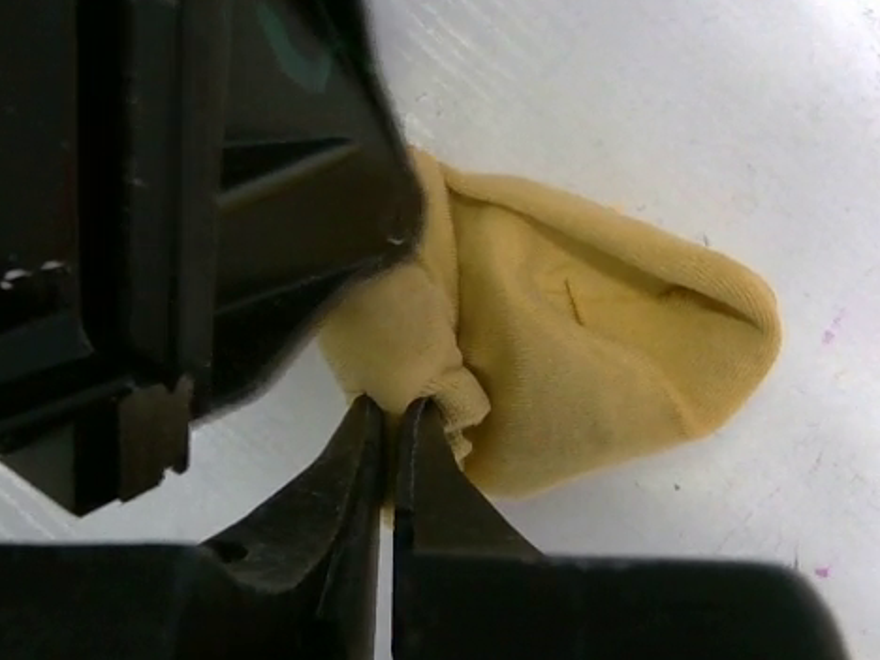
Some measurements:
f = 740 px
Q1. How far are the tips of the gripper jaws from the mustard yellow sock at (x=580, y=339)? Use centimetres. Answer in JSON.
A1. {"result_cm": 3.8}

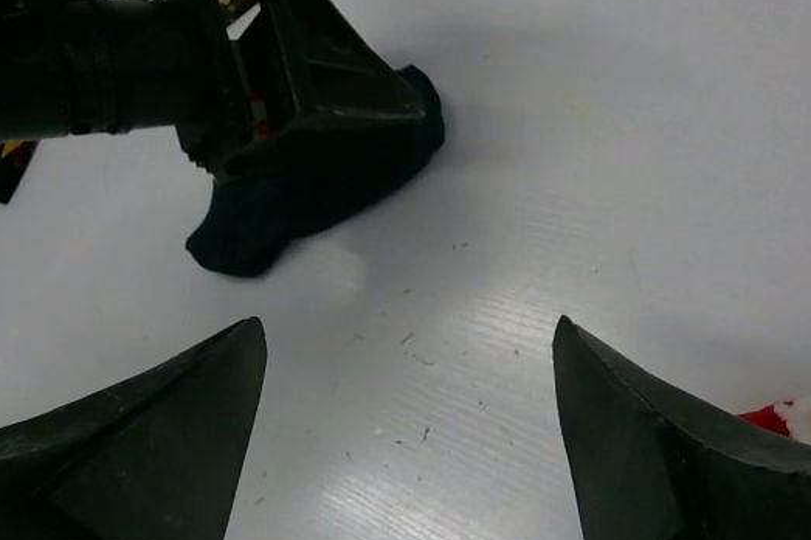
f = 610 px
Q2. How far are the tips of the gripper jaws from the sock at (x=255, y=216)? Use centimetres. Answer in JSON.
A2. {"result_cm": 26.5}

